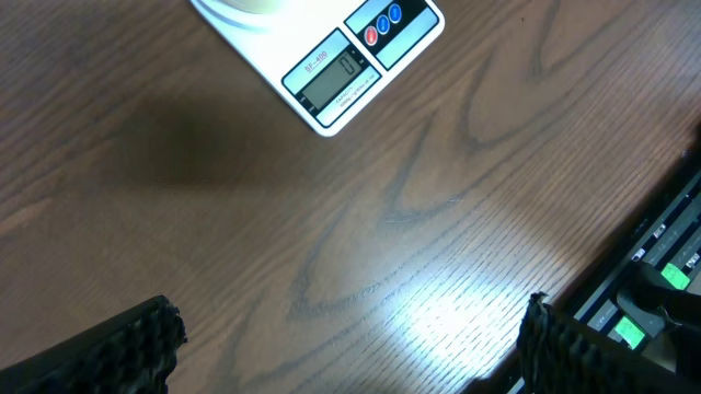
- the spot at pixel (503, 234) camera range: 32.0 cm.
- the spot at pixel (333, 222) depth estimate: 31.0 cm.
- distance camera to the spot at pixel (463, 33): 32.6 cm.
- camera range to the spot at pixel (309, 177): 31.1 cm.
